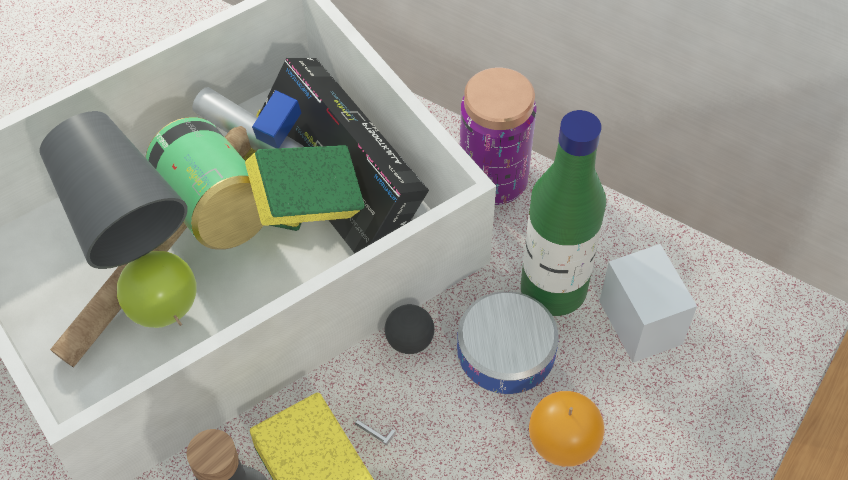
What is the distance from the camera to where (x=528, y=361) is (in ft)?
3.281

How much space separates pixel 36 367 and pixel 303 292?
266 millimetres

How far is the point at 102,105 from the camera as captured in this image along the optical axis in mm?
1079

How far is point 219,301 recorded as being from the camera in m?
1.070

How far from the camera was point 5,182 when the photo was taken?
1076 mm

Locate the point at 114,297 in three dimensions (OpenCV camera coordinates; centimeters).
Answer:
(-26.5, 4.9, 103.5)

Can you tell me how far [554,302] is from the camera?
1.044 meters

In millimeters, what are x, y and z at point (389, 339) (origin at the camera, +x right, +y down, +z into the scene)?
(-29, 84, 1022)

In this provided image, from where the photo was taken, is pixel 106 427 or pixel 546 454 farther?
pixel 546 454

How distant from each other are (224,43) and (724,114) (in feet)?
2.003

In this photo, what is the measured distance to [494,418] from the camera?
1010 millimetres

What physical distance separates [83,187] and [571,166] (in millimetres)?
378

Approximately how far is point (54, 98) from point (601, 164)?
0.794 meters

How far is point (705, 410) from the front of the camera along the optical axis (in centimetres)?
101.4

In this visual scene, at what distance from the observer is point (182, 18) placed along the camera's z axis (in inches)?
49.54

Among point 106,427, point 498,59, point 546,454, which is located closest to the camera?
point 106,427

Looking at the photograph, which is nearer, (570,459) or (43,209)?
(570,459)
